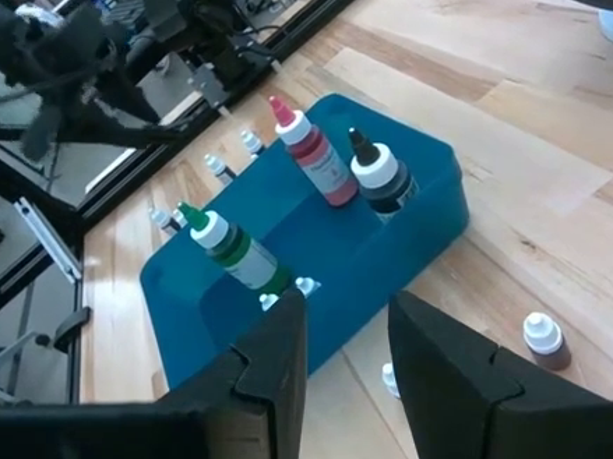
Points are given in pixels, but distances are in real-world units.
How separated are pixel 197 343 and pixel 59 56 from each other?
11.69 inches

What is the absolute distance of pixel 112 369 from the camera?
0.478 metres

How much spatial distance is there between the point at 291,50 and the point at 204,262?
0.413 metres

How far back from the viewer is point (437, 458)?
0.078 metres

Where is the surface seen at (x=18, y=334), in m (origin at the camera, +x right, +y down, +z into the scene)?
(-1.643, 0.598, 2.568)

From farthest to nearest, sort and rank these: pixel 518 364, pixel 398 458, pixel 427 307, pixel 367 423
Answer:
pixel 367 423, pixel 398 458, pixel 427 307, pixel 518 364

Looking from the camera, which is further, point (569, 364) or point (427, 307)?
point (569, 364)

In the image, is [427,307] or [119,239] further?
[119,239]

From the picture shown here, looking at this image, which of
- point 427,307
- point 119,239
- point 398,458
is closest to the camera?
point 427,307

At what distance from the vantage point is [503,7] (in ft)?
1.577

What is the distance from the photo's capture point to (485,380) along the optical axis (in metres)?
0.064

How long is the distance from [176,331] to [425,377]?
0.335m

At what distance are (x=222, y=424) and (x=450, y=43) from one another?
532mm

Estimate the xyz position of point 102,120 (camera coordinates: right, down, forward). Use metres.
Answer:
(-0.211, -0.113, 0.467)

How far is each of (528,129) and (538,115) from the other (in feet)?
0.050

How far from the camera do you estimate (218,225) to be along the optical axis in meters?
0.349

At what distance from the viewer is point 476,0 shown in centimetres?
51.5

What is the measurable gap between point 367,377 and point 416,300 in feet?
0.757

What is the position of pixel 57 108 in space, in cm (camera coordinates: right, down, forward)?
(-23.0, -11.2, 41.6)

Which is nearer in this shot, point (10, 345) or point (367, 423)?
point (367, 423)

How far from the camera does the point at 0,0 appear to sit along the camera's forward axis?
0.440 meters

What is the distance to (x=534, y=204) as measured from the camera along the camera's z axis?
0.322 m

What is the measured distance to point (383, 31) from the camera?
0.592 metres
